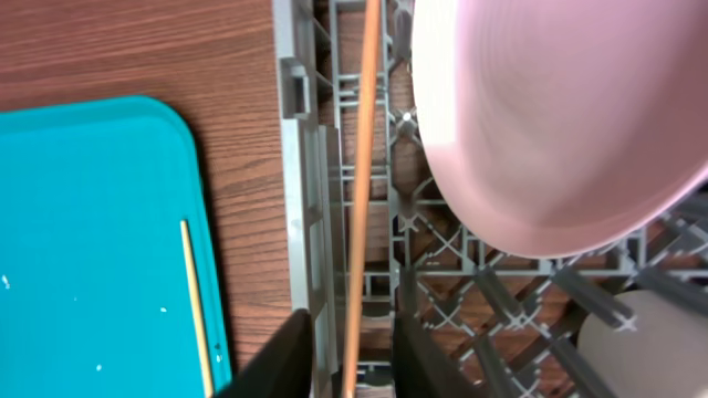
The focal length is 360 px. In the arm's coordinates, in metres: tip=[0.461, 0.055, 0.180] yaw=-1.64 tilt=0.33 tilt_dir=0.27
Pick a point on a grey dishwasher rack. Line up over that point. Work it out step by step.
Grey dishwasher rack: at (297, 166)
Where the gripper would land: (378, 216)
Gap right in the picture ≈ -0.038 m
Gap up in the picture ≈ 0.039 m
Picture right, in the arm's axes = (cos(yaw), sin(yaw)) = (cos(-1.64), sin(-1.64)) = (-0.069, -0.998)
Picture up, in the arm's axes = (-sin(yaw), cos(yaw)) = (0.998, -0.069)
Move = gap right * picture right + gap up * picture up = -0.038 * (-0.069, -0.998) + 0.039 * (0.998, -0.069) = (0.042, 0.035) m
Goal = tip + move = (0.461, 0.055) + (0.042, 0.035) = (0.503, 0.090) m
Distance to move = sqrt(0.042^2 + 0.035^2) = 0.055 m
Lined up before the move (within 0.02 m)? 0.055 >= 0.02, so no
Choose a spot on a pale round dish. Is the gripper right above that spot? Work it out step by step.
Pale round dish: at (664, 343)
Where the gripper would land: (378, 216)
Gap right in the picture ≈ 0.155 m
Gap up in the picture ≈ -0.052 m
Picture right, in the arm's axes = (cos(yaw), sin(yaw)) = (cos(-1.64), sin(-1.64)) = (-0.069, -0.998)
Picture up, in the arm's axes = (-sin(yaw), cos(yaw)) = (0.998, -0.069)
Move = gap right * picture right + gap up * picture up = 0.155 * (-0.069, -0.998) + (-0.052) * (0.998, -0.069) = (-0.063, -0.151) m
Goal = tip + move = (0.461, 0.055) + (-0.063, -0.151) = (0.398, -0.096) m
Distance to move = sqrt((-0.063)^2 + (-0.151)^2) = 0.164 m
Lined up (within 0.02 m)? 0.164 >= 0.02, so no
